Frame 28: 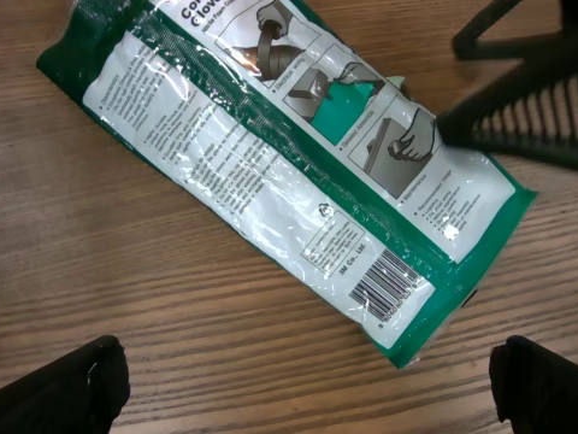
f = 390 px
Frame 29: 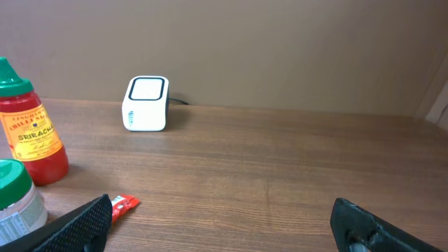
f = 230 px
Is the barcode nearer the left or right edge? left
